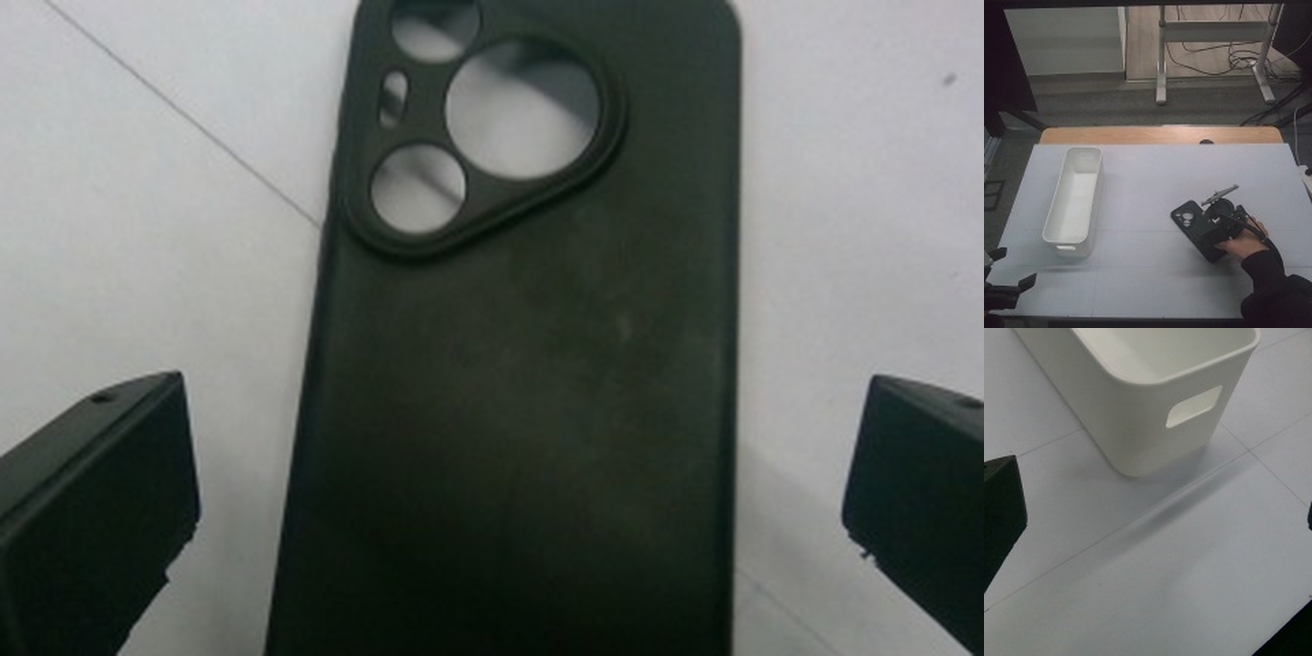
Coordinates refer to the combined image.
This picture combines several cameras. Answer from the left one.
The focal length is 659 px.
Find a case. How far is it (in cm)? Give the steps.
Position in the image: (520, 376)
Edges: (308, 360), (734, 366)
Size in the image = √((734 - 308)² + (366 - 360)²) = 426 px
Real size ≈ 7.9 cm
Depth = focal length · real size / size in the image = 659 · 7.9 / 426 = 12.2 cm
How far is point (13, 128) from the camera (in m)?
0.143
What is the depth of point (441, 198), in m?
0.134
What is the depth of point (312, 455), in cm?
12.1
